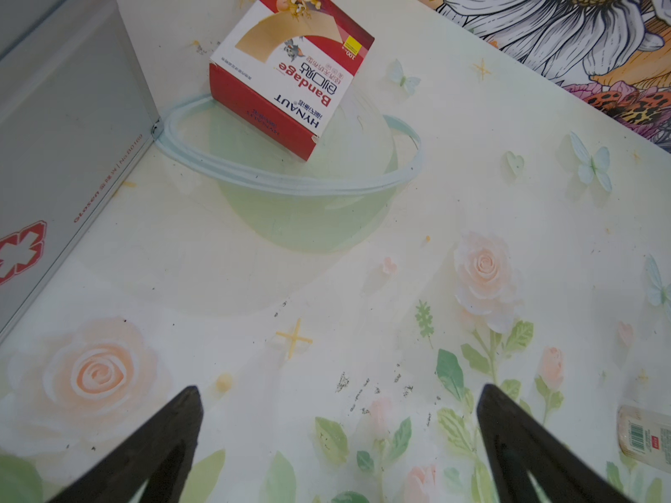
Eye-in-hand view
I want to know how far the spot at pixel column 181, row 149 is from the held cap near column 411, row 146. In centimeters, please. I can't answer that: there isn't a held cap in the photo.
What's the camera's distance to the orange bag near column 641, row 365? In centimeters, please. I don't see any orange bag in this image.
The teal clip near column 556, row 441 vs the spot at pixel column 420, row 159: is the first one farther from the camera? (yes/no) This image doesn't seem to have a teal clip in it.
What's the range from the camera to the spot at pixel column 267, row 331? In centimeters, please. Somewhere near 24.9 centimeters.
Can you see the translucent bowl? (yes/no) Yes
